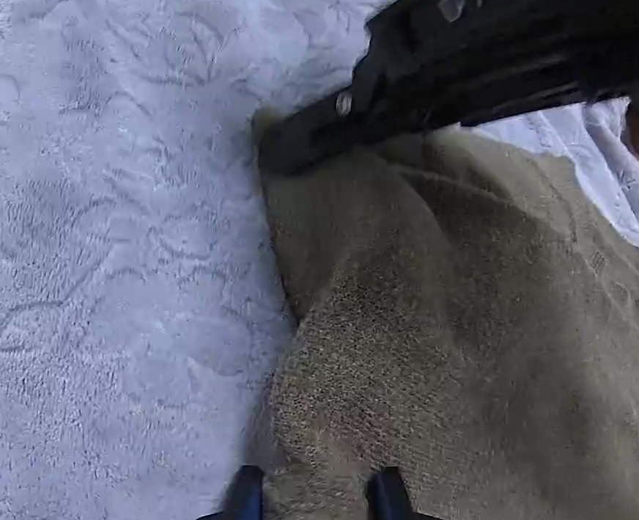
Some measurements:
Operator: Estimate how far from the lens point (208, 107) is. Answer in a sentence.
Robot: Looking through the camera, point (208, 107) is about 14.4 cm away.
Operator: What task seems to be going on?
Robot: Grippers seem to be holding a piece of fabric, perhaps to fold or straighten it.
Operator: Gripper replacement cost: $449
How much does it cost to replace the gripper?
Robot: Replacing the gripper costs $449.
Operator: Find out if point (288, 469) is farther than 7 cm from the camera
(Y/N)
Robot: Y
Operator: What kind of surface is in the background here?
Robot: A pale, plush, textured blanket
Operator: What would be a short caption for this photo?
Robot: Grippers handling brown fabric
